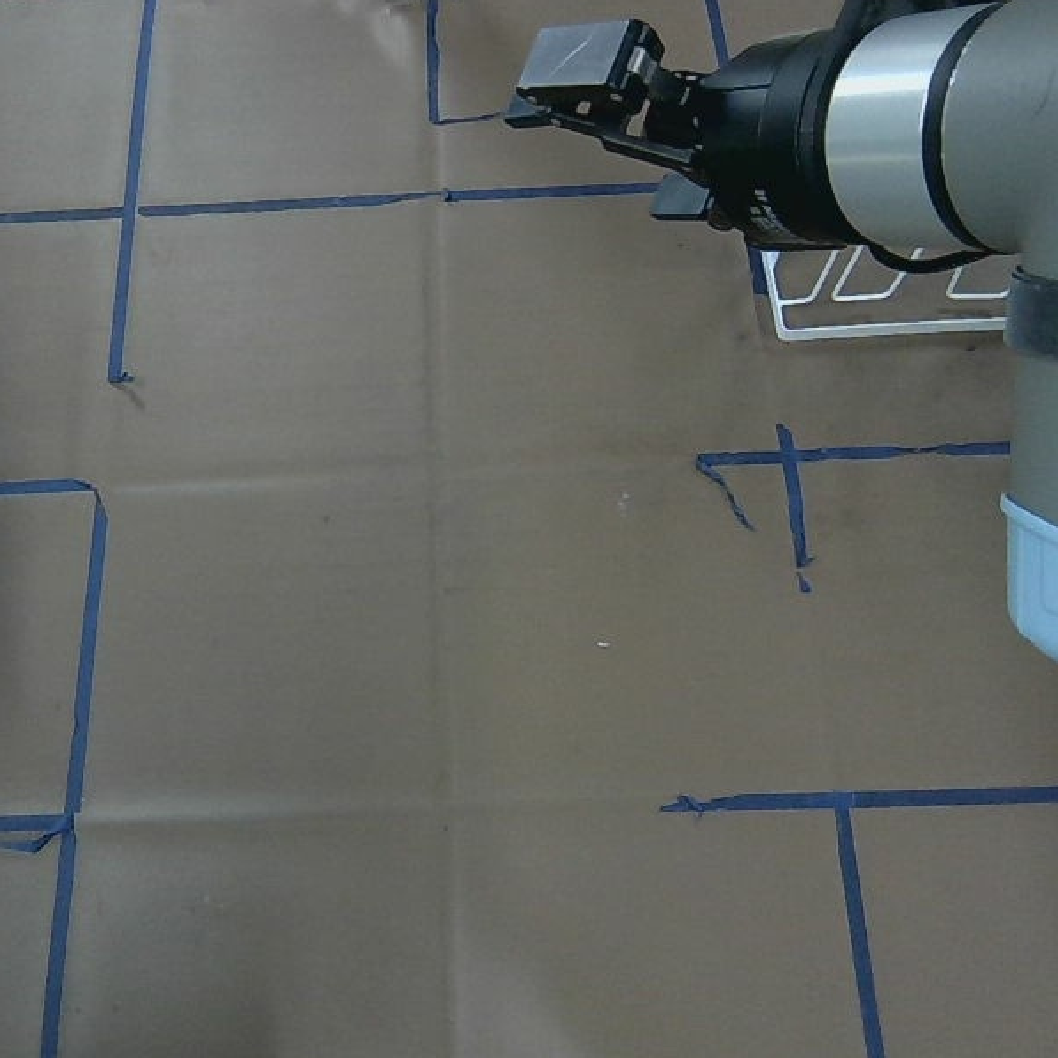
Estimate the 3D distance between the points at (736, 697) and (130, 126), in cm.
66.5
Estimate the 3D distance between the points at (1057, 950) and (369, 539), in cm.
49.6
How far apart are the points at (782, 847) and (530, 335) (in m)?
0.400
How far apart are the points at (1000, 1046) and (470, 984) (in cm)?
30.7
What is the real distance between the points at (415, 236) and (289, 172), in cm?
12.1
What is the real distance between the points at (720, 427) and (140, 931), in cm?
51.8
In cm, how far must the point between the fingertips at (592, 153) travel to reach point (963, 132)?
23.1
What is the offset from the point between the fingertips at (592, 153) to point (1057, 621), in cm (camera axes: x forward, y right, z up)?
-20.5, 10.6, -19.3
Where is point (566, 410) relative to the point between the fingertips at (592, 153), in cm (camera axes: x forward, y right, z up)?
33.4, 2.9, -9.6
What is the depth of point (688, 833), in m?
0.773
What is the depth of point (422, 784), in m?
0.796
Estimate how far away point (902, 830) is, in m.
0.769
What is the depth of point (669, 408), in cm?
89.8
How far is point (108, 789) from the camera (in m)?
0.804
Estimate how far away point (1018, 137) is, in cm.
34.1
